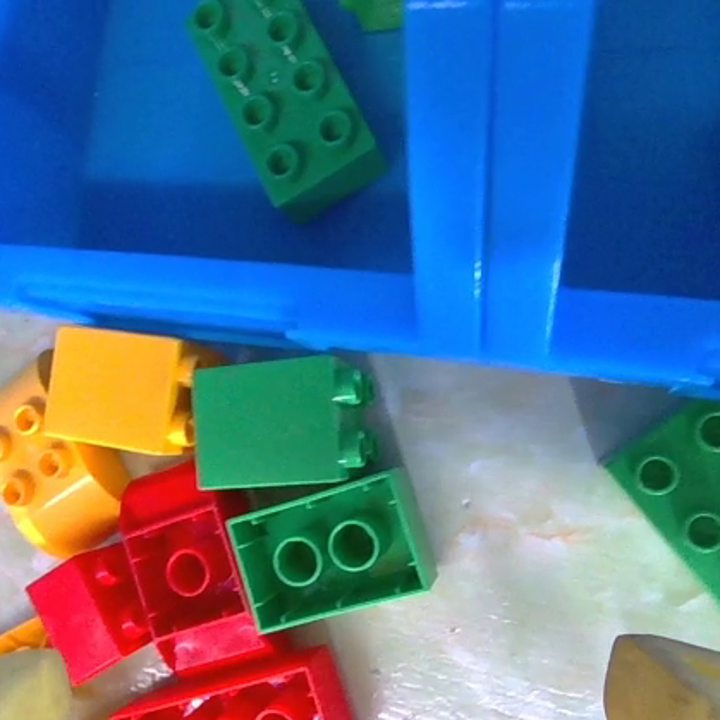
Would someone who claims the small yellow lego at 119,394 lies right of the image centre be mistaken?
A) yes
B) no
A)
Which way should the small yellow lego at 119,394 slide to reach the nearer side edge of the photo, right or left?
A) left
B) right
A)
